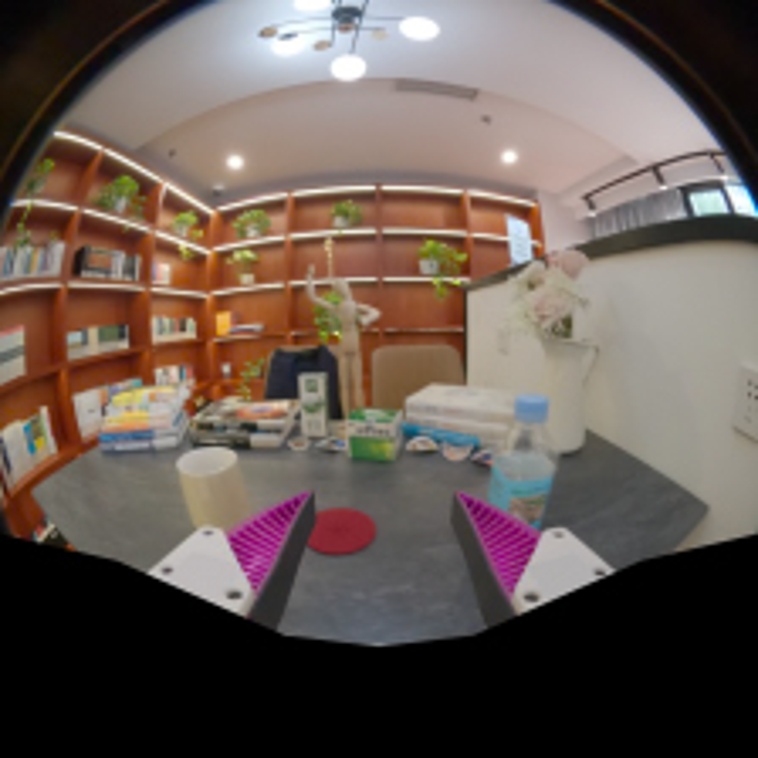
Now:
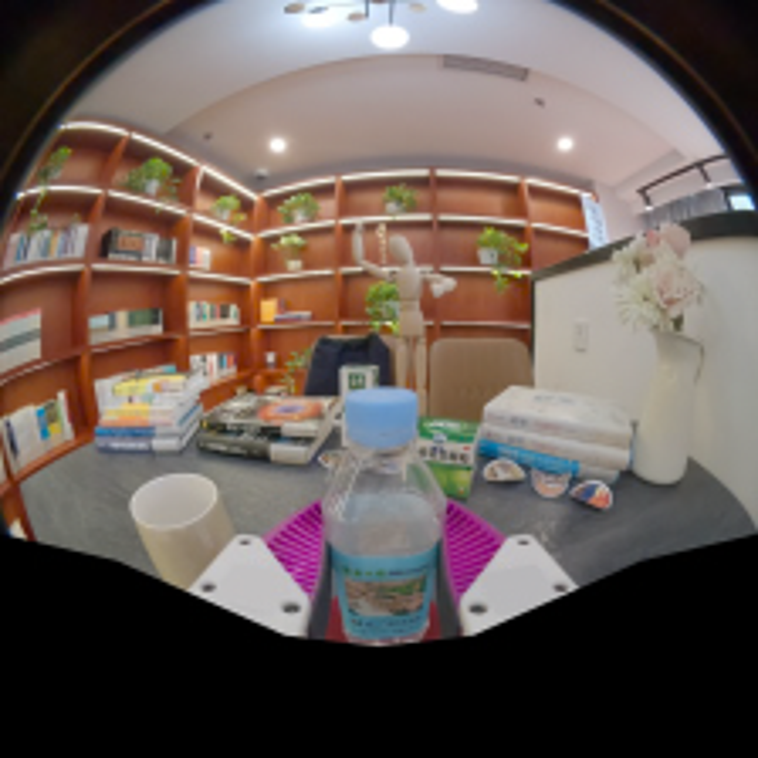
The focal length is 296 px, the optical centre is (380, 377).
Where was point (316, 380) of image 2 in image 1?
[274, 387]
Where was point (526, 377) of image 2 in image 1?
[456, 375]
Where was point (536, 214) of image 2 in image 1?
[476, 225]
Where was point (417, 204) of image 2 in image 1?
[363, 218]
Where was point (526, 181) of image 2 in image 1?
[468, 193]
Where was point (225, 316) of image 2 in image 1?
[183, 330]
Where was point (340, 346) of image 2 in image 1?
[293, 357]
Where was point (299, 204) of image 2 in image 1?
[252, 220]
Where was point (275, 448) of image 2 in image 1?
[255, 437]
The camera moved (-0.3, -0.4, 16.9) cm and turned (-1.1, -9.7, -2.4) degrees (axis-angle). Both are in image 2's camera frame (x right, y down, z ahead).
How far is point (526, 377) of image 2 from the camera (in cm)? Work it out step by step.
Match in image 1: (456, 375)
Lens distortion: too large to triangulate
Depth ≈ 101.7 cm
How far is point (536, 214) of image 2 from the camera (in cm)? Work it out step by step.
Match in image 1: (476, 225)
Lens distortion: too large to triangulate
Depth ≈ 205.7 cm
